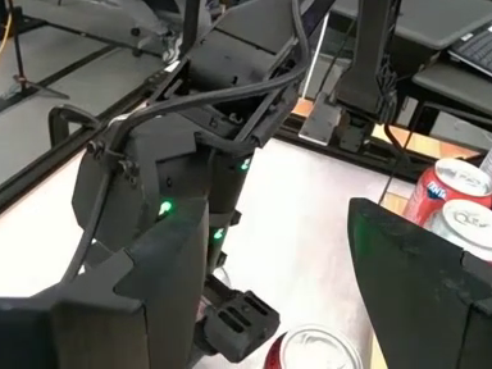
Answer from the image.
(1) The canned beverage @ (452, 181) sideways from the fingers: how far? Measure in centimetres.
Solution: 18.6 centimetres right
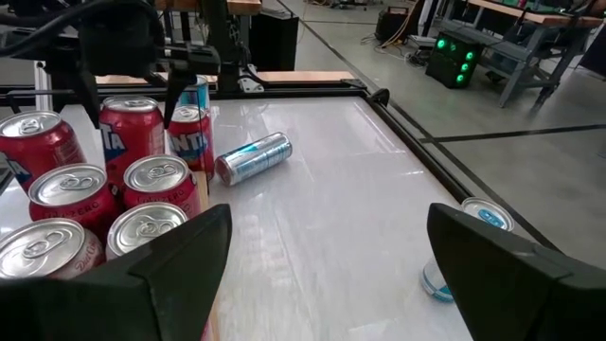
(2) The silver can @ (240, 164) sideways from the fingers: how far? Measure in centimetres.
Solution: 10.6 centimetres left
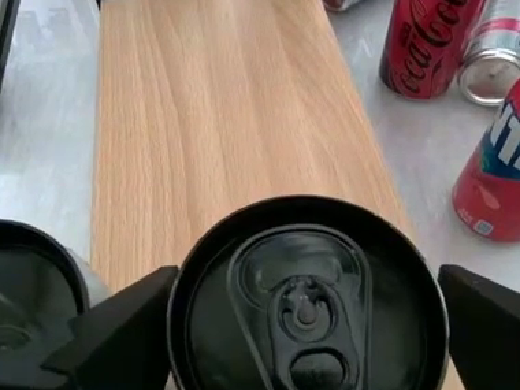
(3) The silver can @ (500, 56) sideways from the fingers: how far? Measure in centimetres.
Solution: 16.7 centimetres right
